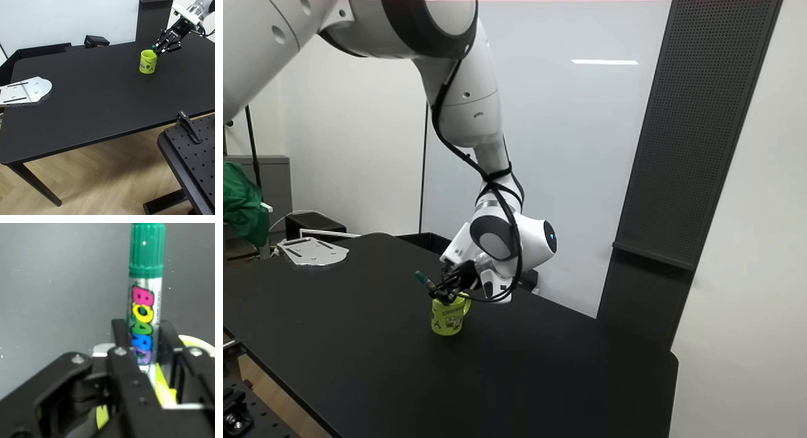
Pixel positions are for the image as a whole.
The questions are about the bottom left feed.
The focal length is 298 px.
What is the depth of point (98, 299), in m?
0.334
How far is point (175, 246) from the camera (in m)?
0.412
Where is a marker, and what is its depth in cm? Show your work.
Pixel: (146, 280)
Opposite edges: (128, 294), (161, 296)
Apparent size = √((161 - 128)² + (296 - 294)²) = 33 px
Physical size ≈ 1.7 cm
Depth = focal length × physical size / apparent size = 298 × 1.7 / 33 = 15.4 cm
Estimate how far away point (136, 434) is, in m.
0.074
